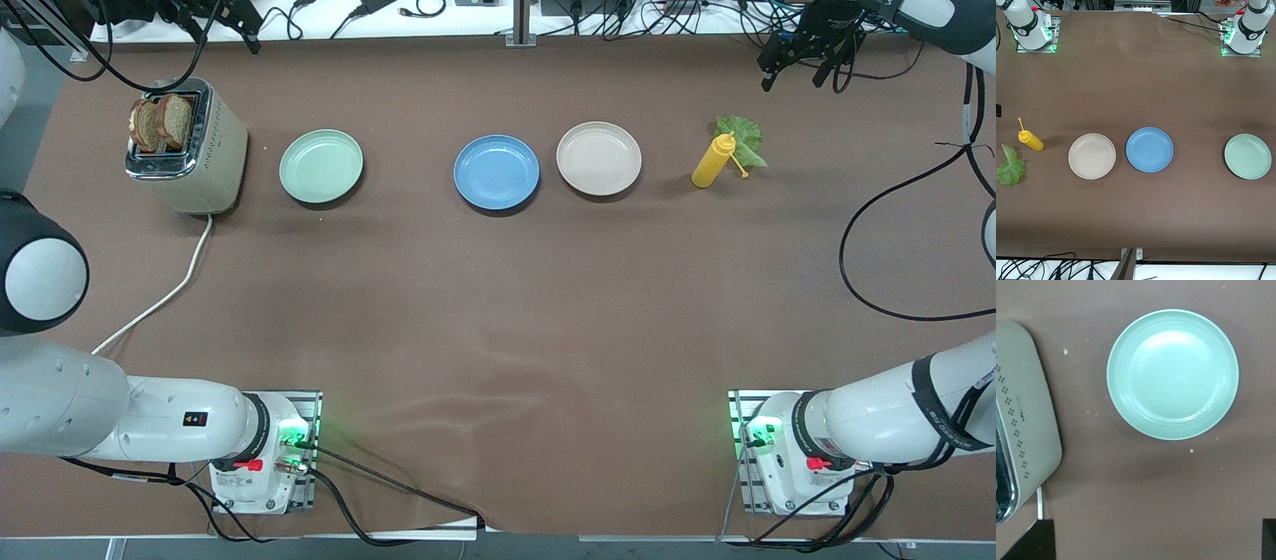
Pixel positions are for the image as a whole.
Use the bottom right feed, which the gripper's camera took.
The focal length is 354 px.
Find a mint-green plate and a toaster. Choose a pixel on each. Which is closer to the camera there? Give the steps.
Mint-green plate: pixel (1173, 374), depth ≈ 55.2 cm
Toaster: pixel (1024, 416), depth ≈ 44.5 cm
Depths: 44.5 < 55.2
Answer: toaster
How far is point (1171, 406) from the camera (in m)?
0.558
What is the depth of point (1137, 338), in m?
0.534
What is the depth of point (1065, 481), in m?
0.583
